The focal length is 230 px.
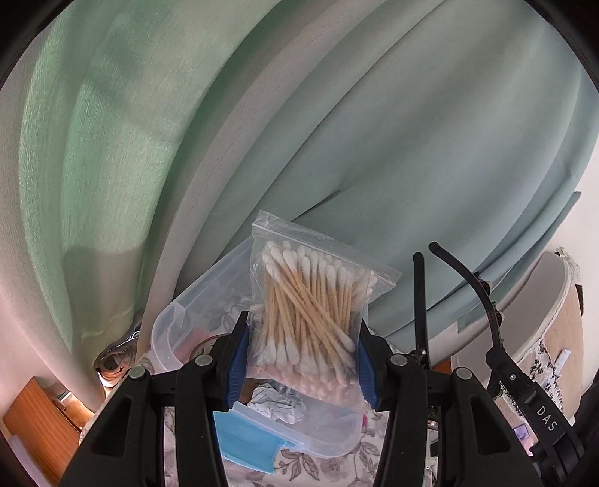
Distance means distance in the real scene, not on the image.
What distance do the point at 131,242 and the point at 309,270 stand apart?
307mm

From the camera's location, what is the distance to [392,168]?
0.360 m

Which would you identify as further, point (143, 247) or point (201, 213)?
point (143, 247)

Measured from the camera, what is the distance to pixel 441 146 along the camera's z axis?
12.26 inches

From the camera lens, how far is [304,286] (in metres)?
0.100

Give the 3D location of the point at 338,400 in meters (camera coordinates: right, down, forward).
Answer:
(0.019, 0.069, 0.094)

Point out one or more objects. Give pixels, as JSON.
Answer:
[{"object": "clear plastic container", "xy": [176, 330]}, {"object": "headband", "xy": [468, 277]}, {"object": "tape roll", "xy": [204, 346]}]

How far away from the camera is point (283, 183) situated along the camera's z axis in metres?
0.396

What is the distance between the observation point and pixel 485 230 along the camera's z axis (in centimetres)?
35.5

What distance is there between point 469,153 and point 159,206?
0.562 meters

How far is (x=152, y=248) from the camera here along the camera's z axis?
0.375m

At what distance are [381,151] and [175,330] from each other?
0.424 metres

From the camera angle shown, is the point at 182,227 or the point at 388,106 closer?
the point at 182,227

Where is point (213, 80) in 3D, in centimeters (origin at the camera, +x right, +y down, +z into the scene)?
(-9.2, -19.1, 18.2)

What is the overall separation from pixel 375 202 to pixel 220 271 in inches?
12.01

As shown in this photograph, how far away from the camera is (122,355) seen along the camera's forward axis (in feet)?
1.680

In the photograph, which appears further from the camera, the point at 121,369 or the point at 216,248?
the point at 121,369

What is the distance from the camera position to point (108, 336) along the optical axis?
0.403m
